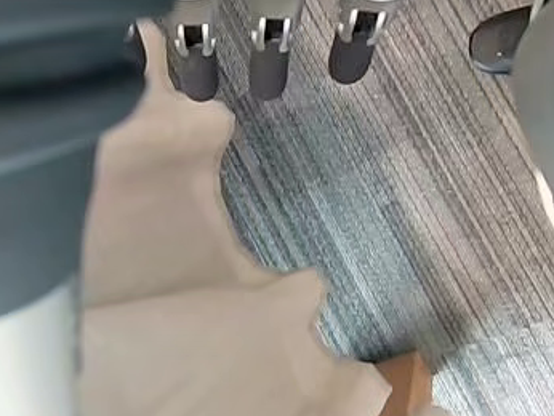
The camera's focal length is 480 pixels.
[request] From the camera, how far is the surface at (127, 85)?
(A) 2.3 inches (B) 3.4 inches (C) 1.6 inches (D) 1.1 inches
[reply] (A) 2.3 inches
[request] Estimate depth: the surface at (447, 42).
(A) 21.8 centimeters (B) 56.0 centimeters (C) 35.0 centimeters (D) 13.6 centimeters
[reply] (B) 56.0 centimeters
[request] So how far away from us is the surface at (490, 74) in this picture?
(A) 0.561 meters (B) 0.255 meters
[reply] (A) 0.561 meters
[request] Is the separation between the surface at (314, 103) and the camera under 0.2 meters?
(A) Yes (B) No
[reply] (B) No
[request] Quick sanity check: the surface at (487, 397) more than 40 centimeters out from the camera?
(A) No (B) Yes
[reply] (B) Yes
